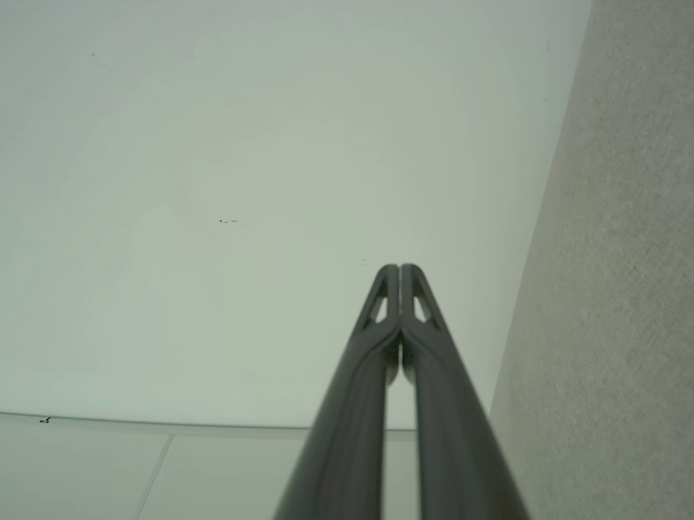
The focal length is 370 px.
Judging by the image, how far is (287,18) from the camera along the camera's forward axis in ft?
1.602

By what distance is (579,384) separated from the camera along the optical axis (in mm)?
294

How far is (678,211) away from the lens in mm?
174

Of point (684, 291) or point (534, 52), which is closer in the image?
point (684, 291)

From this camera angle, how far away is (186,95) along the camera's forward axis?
1.765 ft

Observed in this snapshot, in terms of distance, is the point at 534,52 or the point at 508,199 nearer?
the point at 534,52

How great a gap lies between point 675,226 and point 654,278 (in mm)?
35

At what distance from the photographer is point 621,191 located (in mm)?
230

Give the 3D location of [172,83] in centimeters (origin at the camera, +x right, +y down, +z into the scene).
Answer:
(-24.2, -24.8, 53.3)

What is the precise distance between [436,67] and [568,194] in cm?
27.4

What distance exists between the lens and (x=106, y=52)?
0.525m

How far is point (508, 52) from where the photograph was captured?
18.06 inches

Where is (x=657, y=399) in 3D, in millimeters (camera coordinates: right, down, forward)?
(183, 84, 191)

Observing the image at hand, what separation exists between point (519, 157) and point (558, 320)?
0.931 feet

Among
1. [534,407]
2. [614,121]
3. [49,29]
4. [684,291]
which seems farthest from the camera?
[49,29]

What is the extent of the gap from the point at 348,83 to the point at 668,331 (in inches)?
18.61

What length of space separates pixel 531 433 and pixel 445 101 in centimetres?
46.2

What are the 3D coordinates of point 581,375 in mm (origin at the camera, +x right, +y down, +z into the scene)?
(202, 101, 291)

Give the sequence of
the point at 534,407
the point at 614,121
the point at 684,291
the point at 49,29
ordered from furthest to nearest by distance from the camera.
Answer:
the point at 49,29 → the point at 534,407 → the point at 614,121 → the point at 684,291

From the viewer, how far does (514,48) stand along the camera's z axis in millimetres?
455

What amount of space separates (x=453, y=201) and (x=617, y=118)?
0.322 meters

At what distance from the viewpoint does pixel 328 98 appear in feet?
1.706

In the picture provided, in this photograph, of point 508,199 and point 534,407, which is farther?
point 508,199
